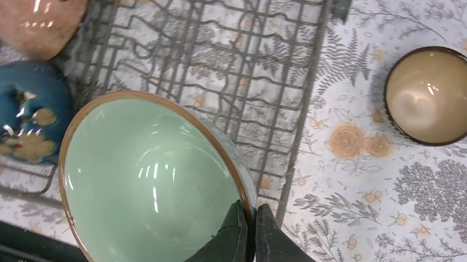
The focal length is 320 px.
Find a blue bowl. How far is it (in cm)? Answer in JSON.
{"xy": [18, 96], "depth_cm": 31.1}
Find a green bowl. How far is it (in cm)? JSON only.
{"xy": [155, 176], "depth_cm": 18.8}
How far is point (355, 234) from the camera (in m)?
0.395
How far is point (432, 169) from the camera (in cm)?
39.8
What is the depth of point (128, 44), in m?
0.416
